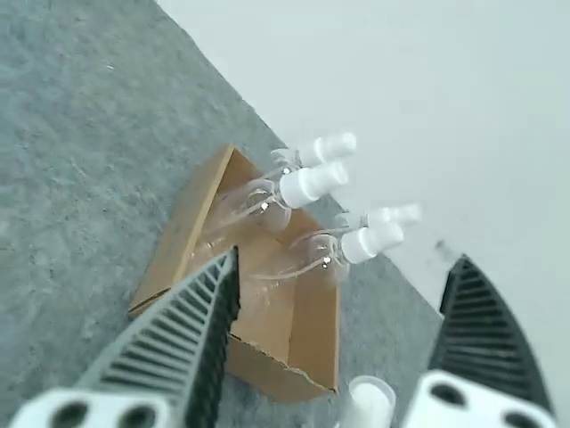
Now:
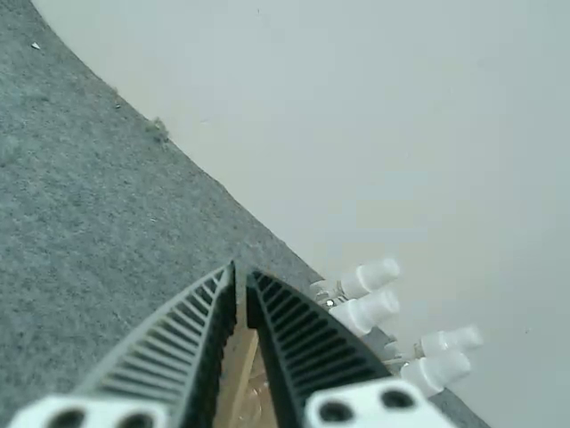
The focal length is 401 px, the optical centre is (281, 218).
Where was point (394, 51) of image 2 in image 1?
out of view
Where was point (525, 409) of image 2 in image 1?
hidden
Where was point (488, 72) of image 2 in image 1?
out of view
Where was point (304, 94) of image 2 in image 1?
out of view
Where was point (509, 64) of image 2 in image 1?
out of view
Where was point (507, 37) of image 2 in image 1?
out of view
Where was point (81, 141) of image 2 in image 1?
out of view
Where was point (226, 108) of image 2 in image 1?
out of view
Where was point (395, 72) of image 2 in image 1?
out of view
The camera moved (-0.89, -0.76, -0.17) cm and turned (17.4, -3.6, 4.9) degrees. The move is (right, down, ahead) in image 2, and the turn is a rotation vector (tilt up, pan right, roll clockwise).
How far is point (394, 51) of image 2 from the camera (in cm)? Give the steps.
Same point in image 1: out of view, so can't triangulate
Depth ≈ 41.7 cm
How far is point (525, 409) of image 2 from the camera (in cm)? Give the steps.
Same point in image 1: hidden, so can't triangulate
Depth ≈ 52.5 cm
